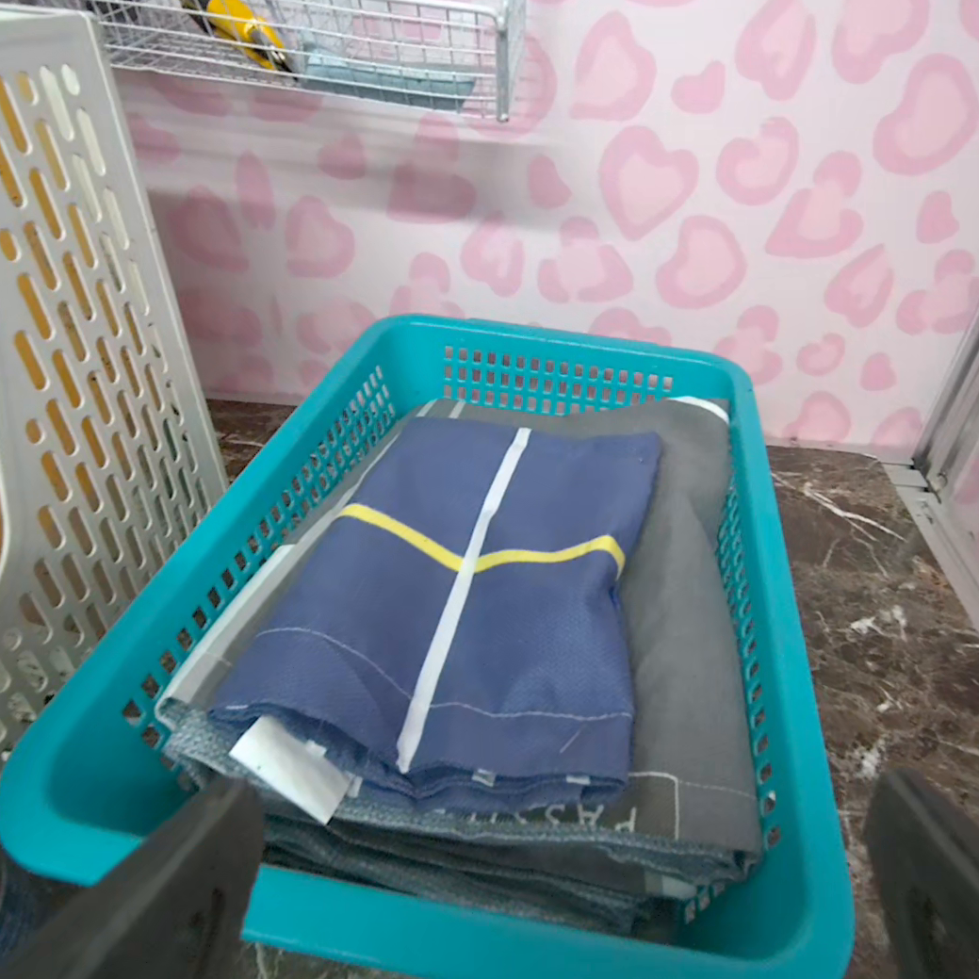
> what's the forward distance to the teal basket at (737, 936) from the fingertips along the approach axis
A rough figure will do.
6 cm
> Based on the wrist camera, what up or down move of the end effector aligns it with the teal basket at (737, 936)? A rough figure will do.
14 cm down
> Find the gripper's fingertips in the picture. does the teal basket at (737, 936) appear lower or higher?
lower
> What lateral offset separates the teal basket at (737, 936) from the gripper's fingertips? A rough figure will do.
6 cm right
